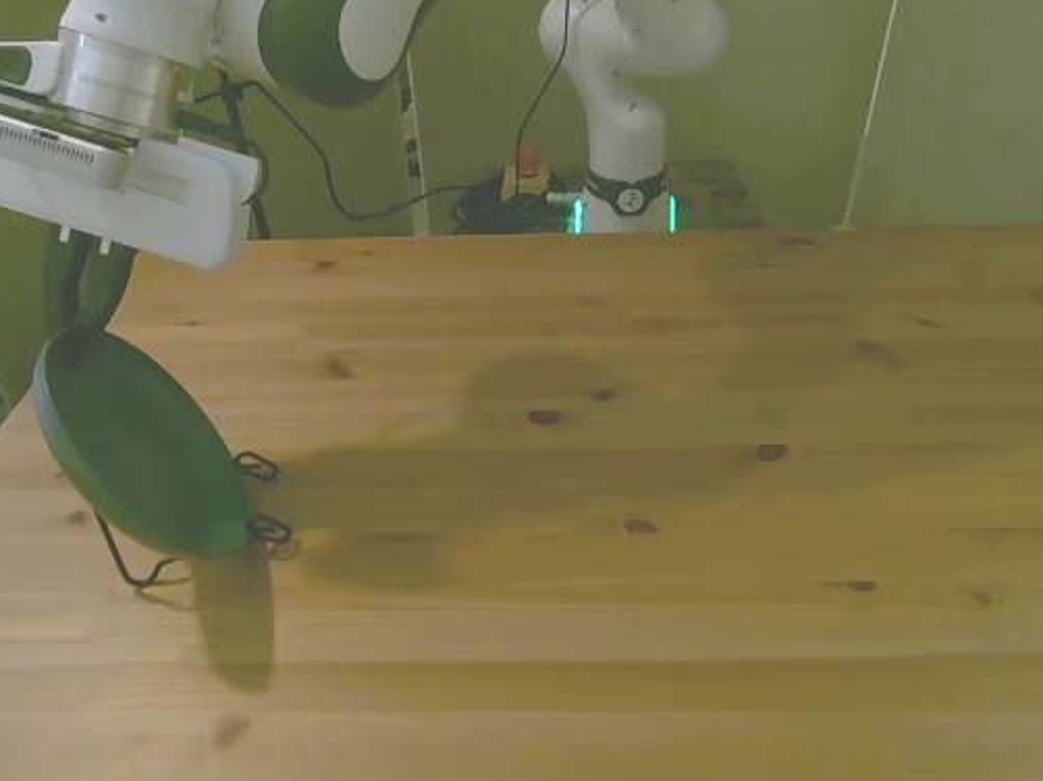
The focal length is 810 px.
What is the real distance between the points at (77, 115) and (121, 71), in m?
0.045
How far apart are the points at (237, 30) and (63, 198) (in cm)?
16.0
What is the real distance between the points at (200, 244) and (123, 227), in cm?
5.3
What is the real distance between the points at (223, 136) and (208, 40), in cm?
7.6
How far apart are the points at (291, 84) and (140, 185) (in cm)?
11.9
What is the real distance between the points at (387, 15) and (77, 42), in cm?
18.8
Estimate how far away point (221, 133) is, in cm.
53.2
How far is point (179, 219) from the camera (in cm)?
53.0
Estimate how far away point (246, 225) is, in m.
0.554
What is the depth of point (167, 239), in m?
0.533
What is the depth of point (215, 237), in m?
0.530
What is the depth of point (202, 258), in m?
0.533
